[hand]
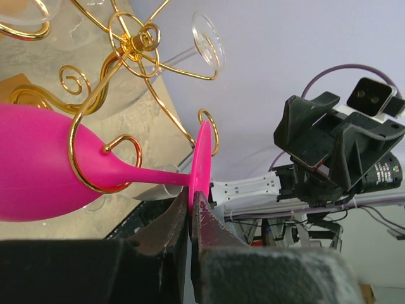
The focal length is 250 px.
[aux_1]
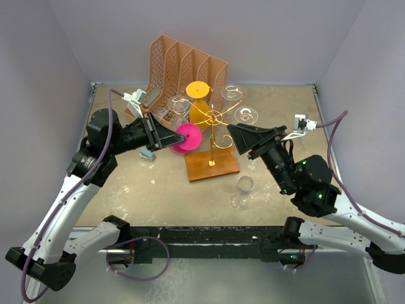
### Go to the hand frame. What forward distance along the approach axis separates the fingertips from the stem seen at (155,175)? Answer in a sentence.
Along where the gripper points, the separation between its tips and the stem seen at (155,175) is 0.5 inches.

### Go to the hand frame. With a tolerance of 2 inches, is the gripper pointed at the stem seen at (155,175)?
Yes.

